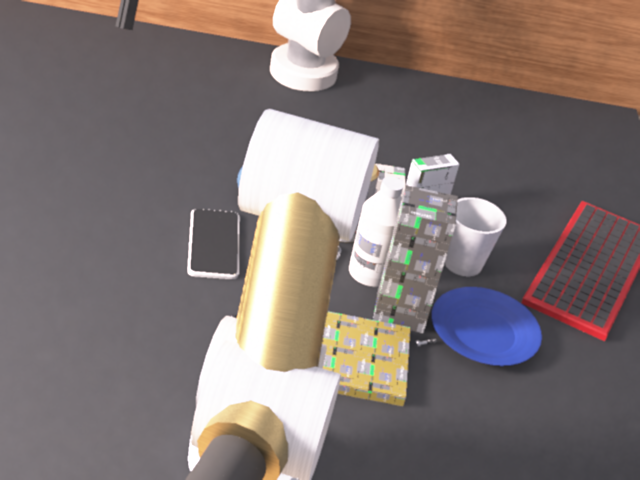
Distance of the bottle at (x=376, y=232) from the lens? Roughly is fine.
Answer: 1.5 m
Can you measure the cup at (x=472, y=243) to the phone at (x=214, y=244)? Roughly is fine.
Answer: 0.4 m
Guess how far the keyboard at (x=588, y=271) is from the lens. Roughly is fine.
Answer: 1.6 m
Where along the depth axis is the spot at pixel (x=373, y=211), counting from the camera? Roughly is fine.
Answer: 1.5 m
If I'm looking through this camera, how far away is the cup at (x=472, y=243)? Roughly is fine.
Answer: 1.6 m
